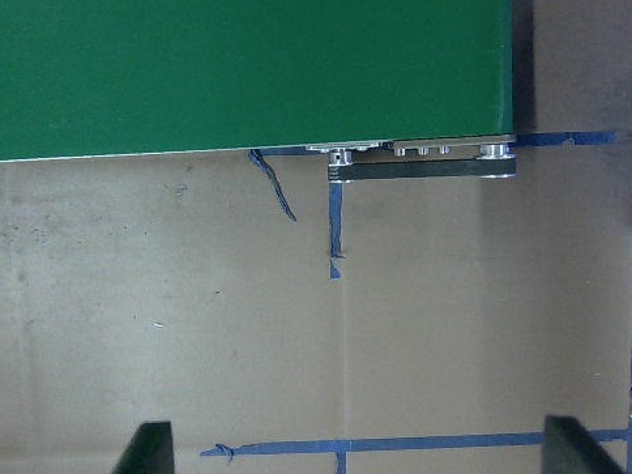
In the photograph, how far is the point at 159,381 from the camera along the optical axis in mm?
482

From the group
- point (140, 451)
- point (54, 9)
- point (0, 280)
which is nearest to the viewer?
point (140, 451)

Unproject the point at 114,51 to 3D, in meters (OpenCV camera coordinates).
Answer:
(-0.127, -0.117, 0.374)

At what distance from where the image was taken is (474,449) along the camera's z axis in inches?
19.35

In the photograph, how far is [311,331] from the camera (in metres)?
0.475

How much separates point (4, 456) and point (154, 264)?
20.2cm

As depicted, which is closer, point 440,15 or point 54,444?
point 440,15

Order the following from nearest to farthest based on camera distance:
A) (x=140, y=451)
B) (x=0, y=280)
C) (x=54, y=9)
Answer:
(x=140, y=451) → (x=54, y=9) → (x=0, y=280)

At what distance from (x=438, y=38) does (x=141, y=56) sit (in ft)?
0.612

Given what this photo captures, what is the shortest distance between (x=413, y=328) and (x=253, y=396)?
0.137 meters

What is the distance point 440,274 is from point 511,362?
0.297 ft

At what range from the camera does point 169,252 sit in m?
0.464

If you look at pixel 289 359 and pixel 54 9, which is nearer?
pixel 54 9

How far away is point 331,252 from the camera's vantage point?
465 mm

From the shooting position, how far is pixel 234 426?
0.488 meters

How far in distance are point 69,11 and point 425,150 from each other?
0.788 ft

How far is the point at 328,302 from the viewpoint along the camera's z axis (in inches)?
18.56

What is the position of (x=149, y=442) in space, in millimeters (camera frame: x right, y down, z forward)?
(-37, 45, 135)

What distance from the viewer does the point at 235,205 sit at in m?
0.459

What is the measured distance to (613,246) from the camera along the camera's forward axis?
465mm

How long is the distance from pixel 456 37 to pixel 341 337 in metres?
0.238

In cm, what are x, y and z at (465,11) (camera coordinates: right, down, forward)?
(9.4, -14.1, 37.2)
